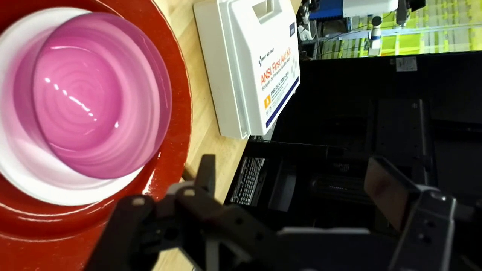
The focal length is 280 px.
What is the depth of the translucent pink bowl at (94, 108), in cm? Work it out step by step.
Actual span ≈ 13.7 cm
Edge pixels: (31, 46), (162, 139)
Span in the image = √((162 - 31)² + (139 - 46)²) = 161 px
Depth = focal length · actual span / span in the image = 280 · 13.7 / 161 = 23.8 cm
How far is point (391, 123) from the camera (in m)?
0.961
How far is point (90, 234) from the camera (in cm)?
22.5
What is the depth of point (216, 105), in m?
0.421
